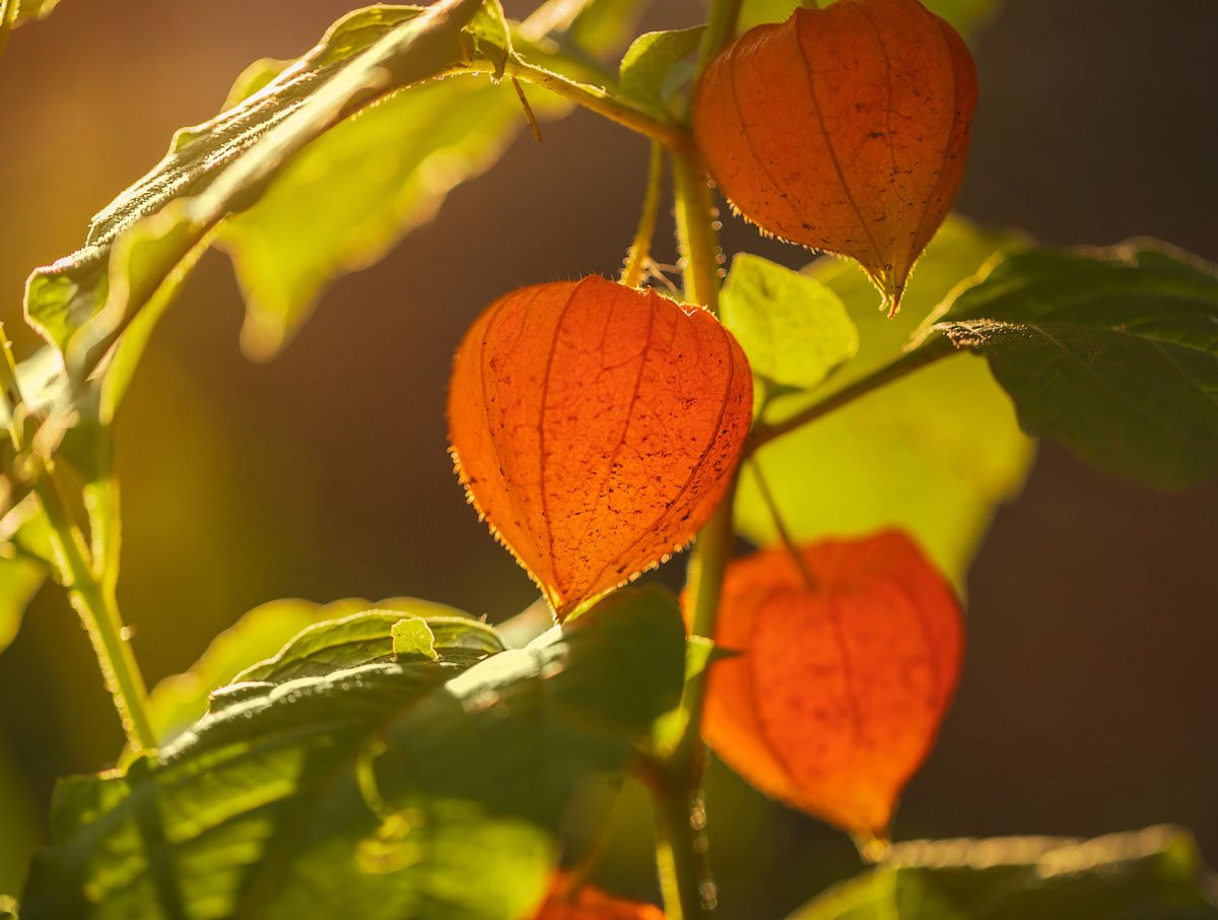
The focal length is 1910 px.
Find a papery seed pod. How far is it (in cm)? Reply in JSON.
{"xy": [595, 428], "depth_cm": 25.0}
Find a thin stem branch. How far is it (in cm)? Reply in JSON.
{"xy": [97, 613], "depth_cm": 29.3}
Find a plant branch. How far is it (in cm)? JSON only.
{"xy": [593, 102], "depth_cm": 26.8}
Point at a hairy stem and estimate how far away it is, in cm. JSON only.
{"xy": [701, 596], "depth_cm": 28.7}
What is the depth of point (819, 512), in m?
0.40
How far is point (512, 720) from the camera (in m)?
0.22
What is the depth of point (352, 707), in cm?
23.6
